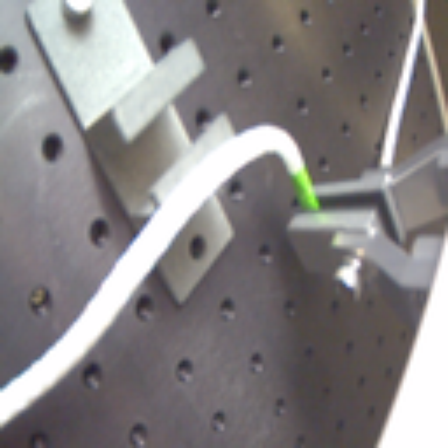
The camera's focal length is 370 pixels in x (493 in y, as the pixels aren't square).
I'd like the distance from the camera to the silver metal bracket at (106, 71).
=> Approx. 10.7 cm.
